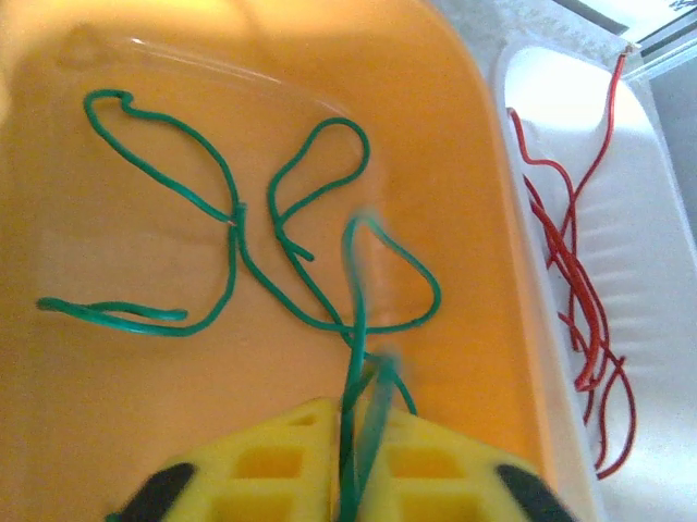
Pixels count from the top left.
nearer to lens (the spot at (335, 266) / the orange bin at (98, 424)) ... the orange bin at (98, 424)
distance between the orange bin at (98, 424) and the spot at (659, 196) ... 12.2 inches
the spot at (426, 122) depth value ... 7.1 inches
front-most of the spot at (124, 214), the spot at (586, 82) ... the spot at (124, 214)
